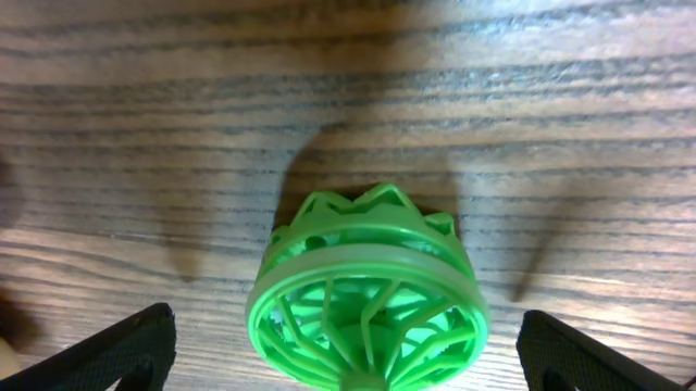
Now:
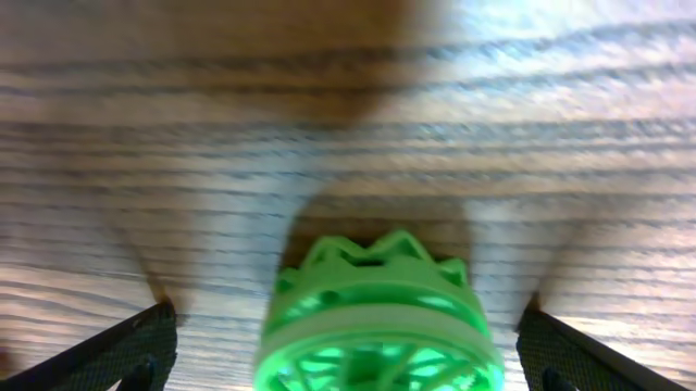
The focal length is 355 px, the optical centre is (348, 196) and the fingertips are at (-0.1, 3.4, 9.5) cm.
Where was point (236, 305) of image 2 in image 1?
[236, 266]
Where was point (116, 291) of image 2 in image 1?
[127, 253]
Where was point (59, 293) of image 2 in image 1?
[76, 256]
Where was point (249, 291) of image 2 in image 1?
[248, 251]
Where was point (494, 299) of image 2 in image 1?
[486, 256]
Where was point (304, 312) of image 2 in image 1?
[291, 257]
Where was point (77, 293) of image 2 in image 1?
[92, 256]
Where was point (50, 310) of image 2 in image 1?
[69, 273]
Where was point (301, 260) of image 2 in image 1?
[293, 216]
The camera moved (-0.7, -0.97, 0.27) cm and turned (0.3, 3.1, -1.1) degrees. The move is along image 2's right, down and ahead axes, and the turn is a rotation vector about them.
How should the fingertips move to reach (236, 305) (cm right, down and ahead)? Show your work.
In image 1: (236, 266)
Lens distortion: small
Without the rotation = (236, 266) rotated by (-0.3, -3.1, 1.1) degrees = (213, 267)
Disparity in y = 267 - 305 = -38 px
Pixels from centre = 267 - 196 = 71 px
Depth = (focal length × move down - pixels from centre × move ahead) / disparity = (355 × (-0.97) - 71 × 0.27) / (-38) = (-344.35 - 19.17) / (-38) = -363.52 / (-38) = 9.6 cm
Right of the camera = (x - centre x) × depth / focal length = (236 - 348) × 9.6 / 355 = -3.0 cm
Down from the camera = (y - centre y) × depth / focal length = (305 - 196) × 9.6 / 355 = 2.9 cm
From the fingertips = (right, down, depth) - fingertips = (-3.0, 2.9, 9.6) - (-0.1, 3.4, 9.5) = (-2.9, -0.5, 0.1) cm
Is that point where the fingertips would close? maybe
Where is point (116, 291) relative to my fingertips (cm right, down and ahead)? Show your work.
In image 1: (127, 253)
Lens distortion: small
Without the rotation = (127, 253) rotated by (-0.3, -3.1, 1.1) degrees = (98, 252)
Disparity in y = 252 - 291 = -39 px
Pixels from centre = 252 - 196 = 56 px
Depth = (focal length × move down - pixels from centre × move ahead) / disparity = (355 × (-0.97) - 56 × 0.27) / (-39) = (-344.35 - 15.12) / (-39) = -359.47 / (-39) = 9.2 cm
Right of the camera = (x - centre x) × depth / focal length = (116 - 348) × 9.2 / 355 = -6.0 cm
Down from the camera = (y - centre y) × depth / focal length = (291 - 196) × 9.2 / 355 = 2.5 cm
From the fingertips = (right, down, depth) - fingertips = (-6.0, 2.5, 9.2) - (-0.1, 3.4, 9.5) = (-5.9, -0.9, -0.3) cm
Is that point where the fingertips would close? no
